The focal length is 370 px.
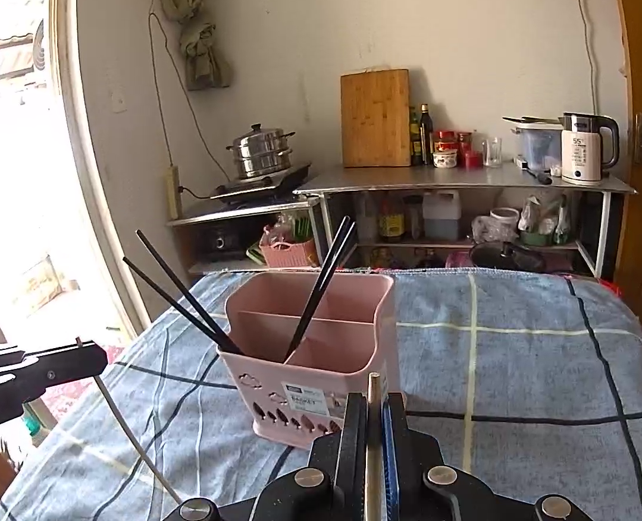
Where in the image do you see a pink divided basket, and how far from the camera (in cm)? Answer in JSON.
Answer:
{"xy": [277, 384], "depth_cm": 29.1}

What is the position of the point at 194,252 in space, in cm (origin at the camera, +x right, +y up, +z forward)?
(-60.8, 5.0, 169.7)

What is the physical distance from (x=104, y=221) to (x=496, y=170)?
1549 millimetres

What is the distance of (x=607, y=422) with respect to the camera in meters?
0.242

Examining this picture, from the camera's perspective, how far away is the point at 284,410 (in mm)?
310

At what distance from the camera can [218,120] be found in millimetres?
1808

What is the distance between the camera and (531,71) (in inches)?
47.46

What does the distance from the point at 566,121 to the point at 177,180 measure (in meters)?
1.547

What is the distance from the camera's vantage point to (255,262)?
154.9 centimetres

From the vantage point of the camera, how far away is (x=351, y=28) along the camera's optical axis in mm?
1413

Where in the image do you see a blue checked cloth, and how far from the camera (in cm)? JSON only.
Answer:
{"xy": [521, 378], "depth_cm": 32.9}

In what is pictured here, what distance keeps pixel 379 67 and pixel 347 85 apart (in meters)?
0.161

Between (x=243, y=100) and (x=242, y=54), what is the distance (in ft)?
0.827

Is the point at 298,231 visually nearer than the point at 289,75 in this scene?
Yes

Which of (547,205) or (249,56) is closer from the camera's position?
(547,205)

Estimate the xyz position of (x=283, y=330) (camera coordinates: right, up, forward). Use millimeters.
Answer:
(-34, -62, 323)

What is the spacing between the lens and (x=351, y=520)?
61mm

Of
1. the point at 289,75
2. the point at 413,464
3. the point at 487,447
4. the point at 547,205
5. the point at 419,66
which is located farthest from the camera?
the point at 289,75

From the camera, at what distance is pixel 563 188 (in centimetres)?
94.1
